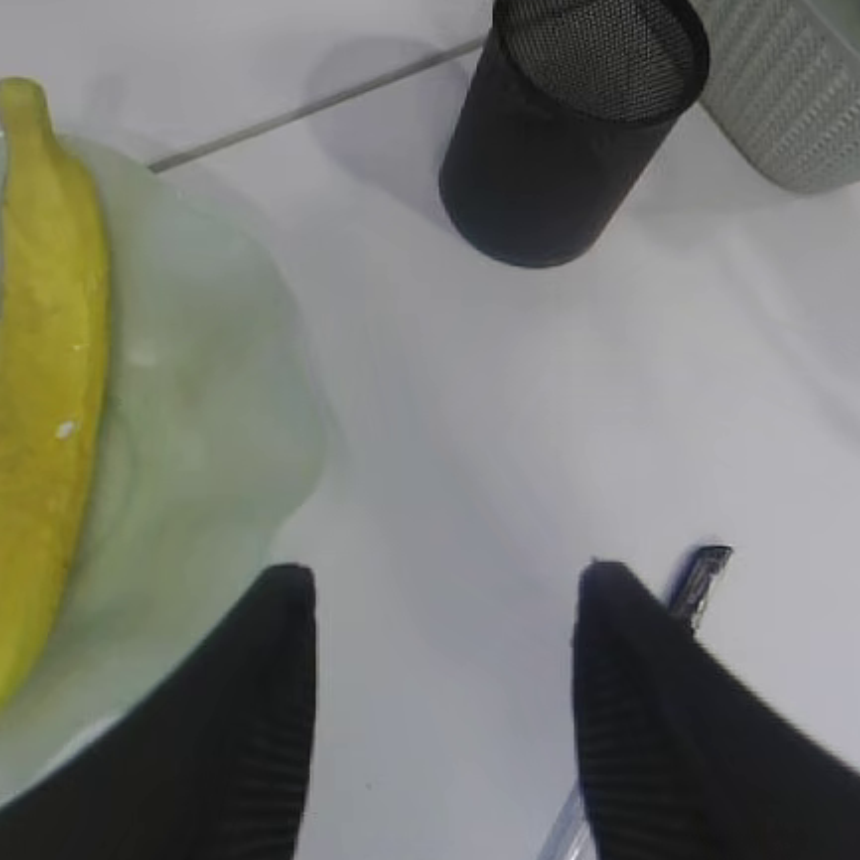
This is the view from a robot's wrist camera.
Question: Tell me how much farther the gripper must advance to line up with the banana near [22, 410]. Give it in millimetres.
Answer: 190 millimetres

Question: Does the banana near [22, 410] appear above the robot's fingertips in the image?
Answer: yes

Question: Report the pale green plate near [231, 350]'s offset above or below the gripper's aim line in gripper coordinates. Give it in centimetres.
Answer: 4.7 centimetres down

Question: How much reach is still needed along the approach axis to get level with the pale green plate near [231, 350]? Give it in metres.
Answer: 0.235 metres

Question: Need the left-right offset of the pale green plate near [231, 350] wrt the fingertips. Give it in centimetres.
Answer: 7.6 centimetres left

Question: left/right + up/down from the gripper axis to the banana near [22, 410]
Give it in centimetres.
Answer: 13.5 centimetres left, 5.1 centimetres down

